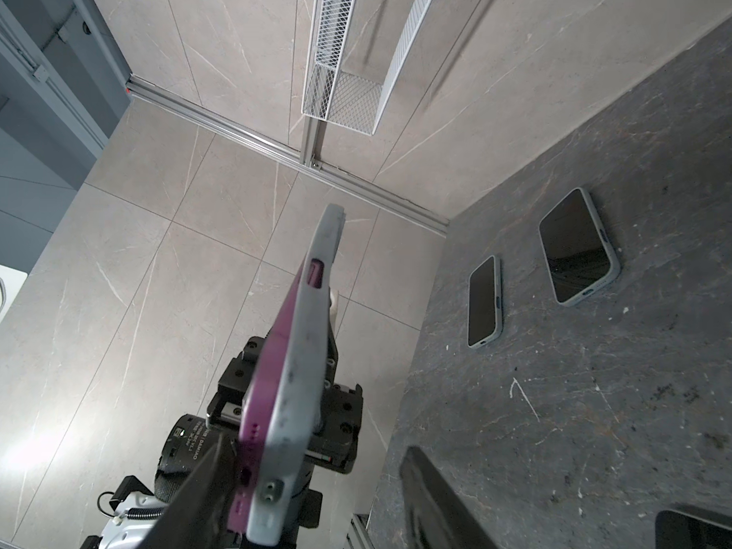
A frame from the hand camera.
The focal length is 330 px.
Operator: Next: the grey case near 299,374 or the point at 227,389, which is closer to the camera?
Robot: grey case near 299,374
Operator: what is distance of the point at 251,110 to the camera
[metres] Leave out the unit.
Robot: 0.791
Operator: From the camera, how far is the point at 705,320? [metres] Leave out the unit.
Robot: 0.308
